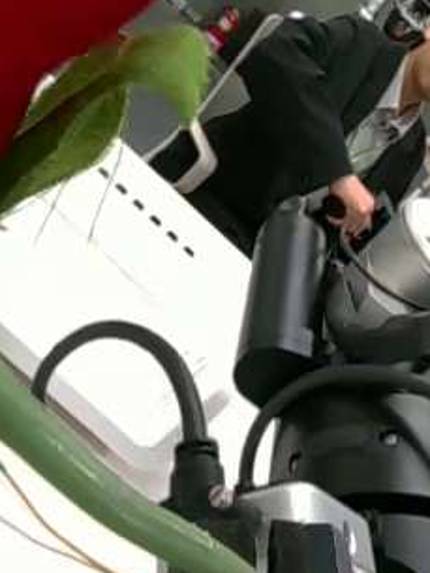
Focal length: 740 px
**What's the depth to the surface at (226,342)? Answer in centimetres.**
69.6

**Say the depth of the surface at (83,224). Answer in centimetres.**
81.5

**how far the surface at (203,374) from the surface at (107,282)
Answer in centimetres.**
18.5

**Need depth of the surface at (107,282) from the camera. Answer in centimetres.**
79.2

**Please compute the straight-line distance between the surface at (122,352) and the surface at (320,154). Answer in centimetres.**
64.6

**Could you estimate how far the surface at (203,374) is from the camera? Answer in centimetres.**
66.2

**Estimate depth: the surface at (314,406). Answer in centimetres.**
26.5

